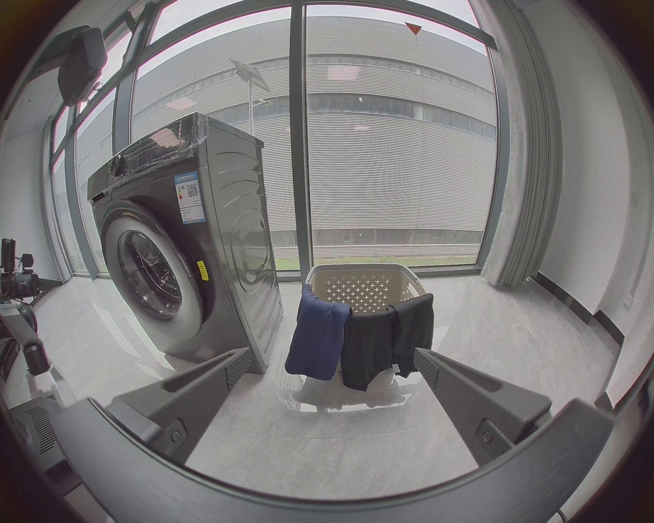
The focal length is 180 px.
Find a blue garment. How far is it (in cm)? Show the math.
Location: (316, 346)
Edges: (295, 328), (343, 339)
Apparent size = √((343 - 295)² + (339 - 328)²) = 49 px
True size ≈ 13.8 cm
Depth = focal length · true size / apparent size = 180 · 13.8 / 49 = 50.7 cm
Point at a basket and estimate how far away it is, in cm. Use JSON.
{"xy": [369, 287], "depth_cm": 72.2}
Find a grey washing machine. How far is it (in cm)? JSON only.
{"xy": [180, 215], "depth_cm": 32.3}
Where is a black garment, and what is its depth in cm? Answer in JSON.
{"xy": [412, 315], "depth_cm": 44.6}
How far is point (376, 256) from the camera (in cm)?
126.0
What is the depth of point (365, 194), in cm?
106.9
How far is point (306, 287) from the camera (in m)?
0.541
